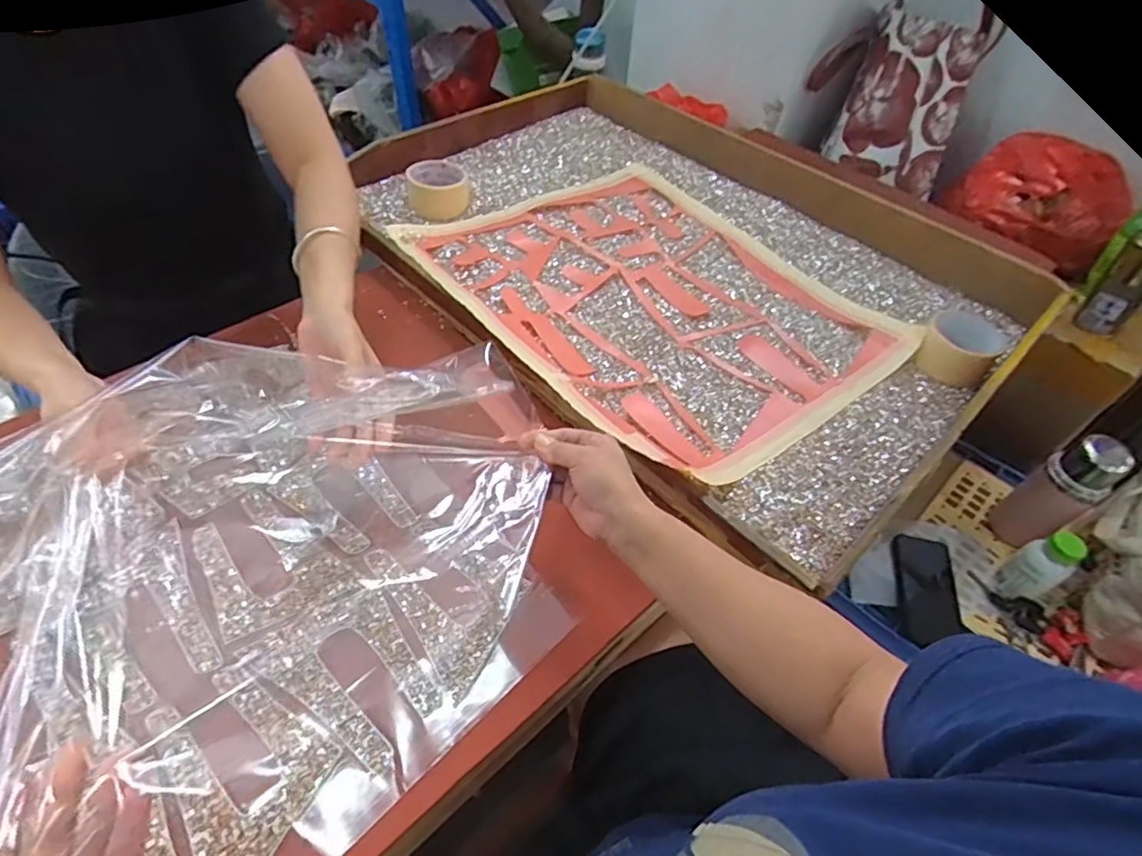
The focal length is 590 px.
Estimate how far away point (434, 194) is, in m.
0.880
